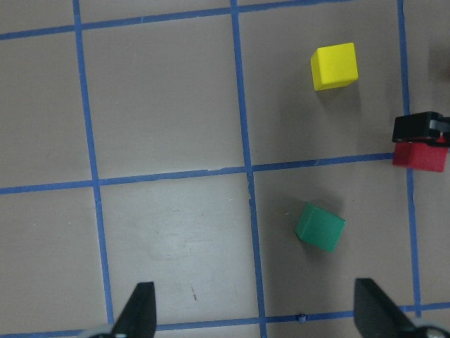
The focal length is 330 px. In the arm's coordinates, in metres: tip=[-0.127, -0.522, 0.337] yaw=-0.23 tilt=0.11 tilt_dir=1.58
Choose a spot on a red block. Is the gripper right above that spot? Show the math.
Red block: pixel (420, 156)
Spot straight below the gripper: (243, 205)
Error right in the picture ≈ 0.239 m
Error up in the picture ≈ 0.067 m
Picture right, in the arm's axes = (cos(yaw), sin(yaw)) = (cos(-0.23), sin(-0.23)) = (0.974, -0.228)
Picture up, in the arm's axes = (-sin(yaw), cos(yaw)) = (0.228, 0.974)
Move = error right × picture right + error up × picture up = 0.239 × (0.974, -0.228) + 0.067 × (0.228, 0.974) = (0.248, 0.011) m
Target = tip + move = (-0.127, -0.522) + (0.248, 0.011) = (0.121, -0.511) m
Length of the move = √(0.248² + 0.011²) = 0.248 m
Lined up (within 0.02 m)? 0.248 ≥ 0.02, so no
